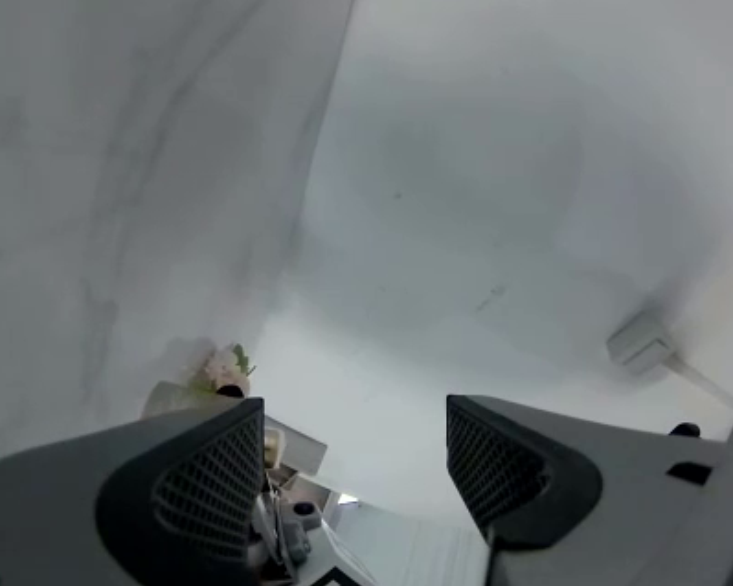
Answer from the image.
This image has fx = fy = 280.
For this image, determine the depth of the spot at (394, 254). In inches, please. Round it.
15 inches

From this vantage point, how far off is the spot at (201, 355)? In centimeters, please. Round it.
30 centimeters

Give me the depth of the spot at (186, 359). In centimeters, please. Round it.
27 centimeters

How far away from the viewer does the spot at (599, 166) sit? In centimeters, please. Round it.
23 centimeters

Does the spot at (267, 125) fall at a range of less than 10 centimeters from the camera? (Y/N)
N

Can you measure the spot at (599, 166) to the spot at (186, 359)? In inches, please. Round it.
20 inches

